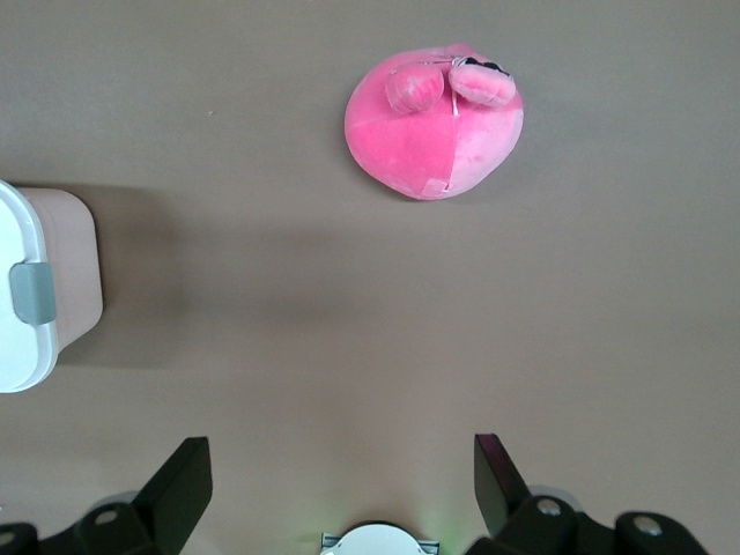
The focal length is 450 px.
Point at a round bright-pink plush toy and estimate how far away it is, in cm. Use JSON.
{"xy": [435, 115], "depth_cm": 41.1}
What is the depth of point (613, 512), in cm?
68.3
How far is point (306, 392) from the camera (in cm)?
64.8
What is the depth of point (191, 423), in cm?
66.8
